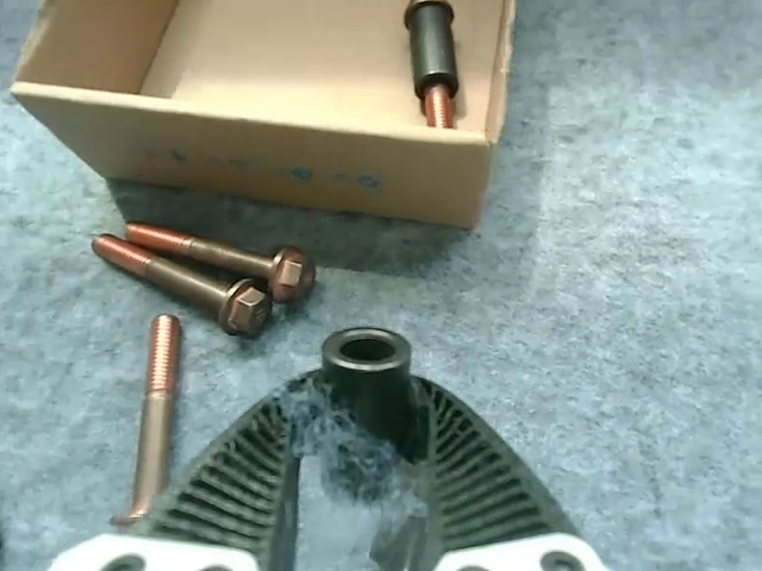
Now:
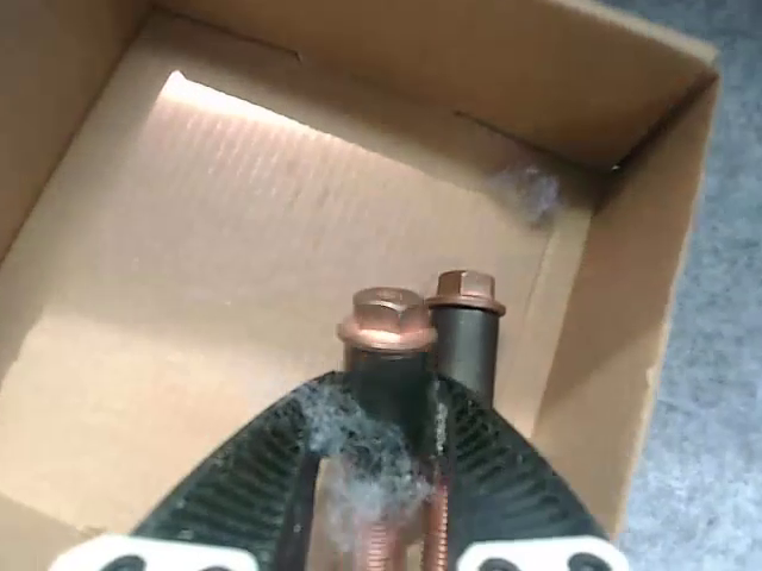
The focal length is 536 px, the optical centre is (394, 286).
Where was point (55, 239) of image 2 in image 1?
[182, 49]
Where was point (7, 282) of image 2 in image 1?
[158, 74]
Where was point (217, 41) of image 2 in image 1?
out of view
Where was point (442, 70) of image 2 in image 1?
out of view
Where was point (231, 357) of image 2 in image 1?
[298, 85]
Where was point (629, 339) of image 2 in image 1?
out of view
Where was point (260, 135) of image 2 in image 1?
out of view
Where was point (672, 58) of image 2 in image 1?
out of view
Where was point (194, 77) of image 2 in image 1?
out of view
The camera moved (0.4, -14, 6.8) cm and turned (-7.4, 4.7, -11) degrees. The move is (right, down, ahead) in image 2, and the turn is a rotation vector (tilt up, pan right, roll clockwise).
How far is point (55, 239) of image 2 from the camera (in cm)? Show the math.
In image 1: (182, 49)
Lens distortion: small
With the camera's turn undone = (182, 49) rotated by (7.4, -4.7, 11) degrees = (174, -95)
Shift in y = -95 − 239 = -334 px
Pixels from centre = -95 − 286 = -381 px
Depth = (focal length × move down − pixels from centre × move ahead) / shift = (536 × (-14) − (-381) × 6.8) / (-334) = (-7504 − (-2590.8)) / (-334) = -4913.2 / (-334) = 14.7 cm
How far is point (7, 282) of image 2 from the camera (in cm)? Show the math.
In image 1: (158, 74)
Lens distortion: small
With the camera's turn undone = (158, 74) rotated by (7.4, -4.7, 11) degrees = (142, -73)
Shift in y = -73 − 282 = -355 px
Pixels from centre = -73 − 286 = -359 px
Depth = (focal length × move down − pixels from centre × move ahead) / shift = (536 × (-14) − (-359) × 6.8) / (-355) = (-7504 − (-2441.2)) / (-355) = -5062.8 / (-355) = 14.3 cm
